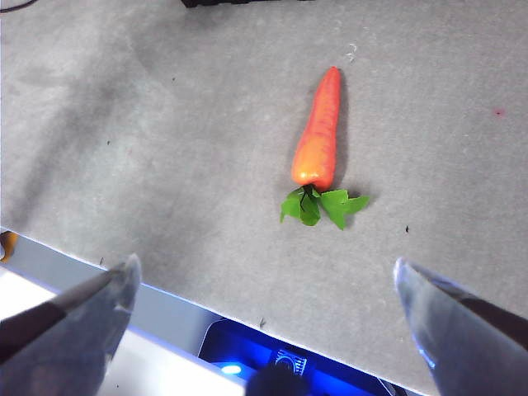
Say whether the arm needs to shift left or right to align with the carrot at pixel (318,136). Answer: right
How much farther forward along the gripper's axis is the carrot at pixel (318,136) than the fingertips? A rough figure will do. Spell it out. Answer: twenty-four centimetres
